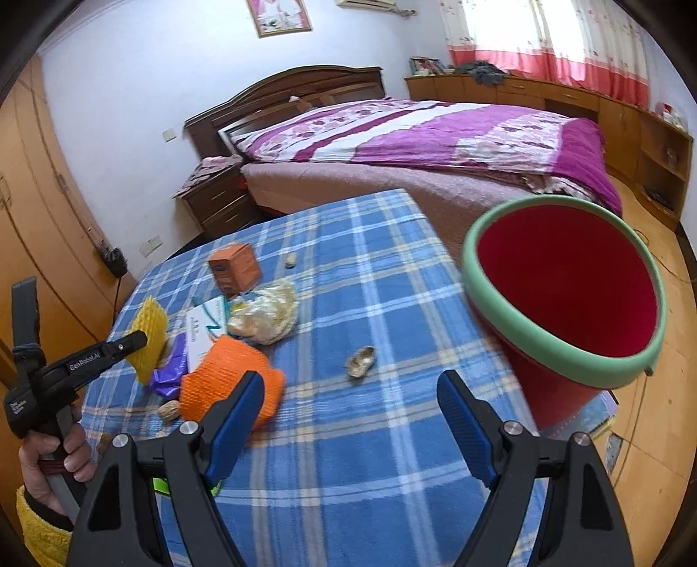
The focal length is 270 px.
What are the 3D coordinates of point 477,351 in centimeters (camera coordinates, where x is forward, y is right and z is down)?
(18.8, 9.8, 3.7)

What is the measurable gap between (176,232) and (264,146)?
35.82 inches

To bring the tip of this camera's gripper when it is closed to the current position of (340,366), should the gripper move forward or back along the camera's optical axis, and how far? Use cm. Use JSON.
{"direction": "forward", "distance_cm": 8.1}

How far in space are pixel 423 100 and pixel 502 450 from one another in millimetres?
3575

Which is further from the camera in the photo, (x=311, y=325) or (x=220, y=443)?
(x=311, y=325)

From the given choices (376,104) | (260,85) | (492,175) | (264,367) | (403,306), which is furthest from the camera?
(376,104)

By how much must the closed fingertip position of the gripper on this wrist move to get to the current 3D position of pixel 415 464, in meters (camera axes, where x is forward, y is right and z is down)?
(0.014, 0.041, 0.065)

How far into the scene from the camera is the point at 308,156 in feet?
3.72

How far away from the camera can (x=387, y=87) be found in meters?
2.33

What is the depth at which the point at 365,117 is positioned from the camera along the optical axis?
5.256ft

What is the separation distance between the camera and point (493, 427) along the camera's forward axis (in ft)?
0.24

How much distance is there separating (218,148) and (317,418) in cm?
210.3

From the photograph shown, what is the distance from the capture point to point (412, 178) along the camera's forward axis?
0.71 m

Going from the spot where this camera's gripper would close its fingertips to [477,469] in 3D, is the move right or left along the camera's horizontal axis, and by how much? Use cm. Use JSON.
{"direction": "right", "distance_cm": 4.0}

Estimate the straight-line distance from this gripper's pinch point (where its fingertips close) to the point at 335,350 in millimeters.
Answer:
94

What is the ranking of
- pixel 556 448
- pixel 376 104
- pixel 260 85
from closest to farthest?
1. pixel 556 448
2. pixel 260 85
3. pixel 376 104

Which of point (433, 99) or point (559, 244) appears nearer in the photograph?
point (559, 244)

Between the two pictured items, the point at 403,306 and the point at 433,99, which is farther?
the point at 433,99

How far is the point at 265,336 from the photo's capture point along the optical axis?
22.8cm

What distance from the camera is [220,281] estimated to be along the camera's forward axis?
0.30 meters

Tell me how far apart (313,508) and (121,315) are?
0.49 metres

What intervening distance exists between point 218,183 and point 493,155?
61.65 inches

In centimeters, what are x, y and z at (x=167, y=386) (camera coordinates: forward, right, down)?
(21.1, -18.1, 8.2)

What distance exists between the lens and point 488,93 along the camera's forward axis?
1.86 meters

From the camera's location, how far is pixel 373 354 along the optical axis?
20.5cm

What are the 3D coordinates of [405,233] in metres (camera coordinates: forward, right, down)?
(0.322, 0.070, -0.087)

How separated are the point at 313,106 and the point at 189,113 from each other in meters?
1.05
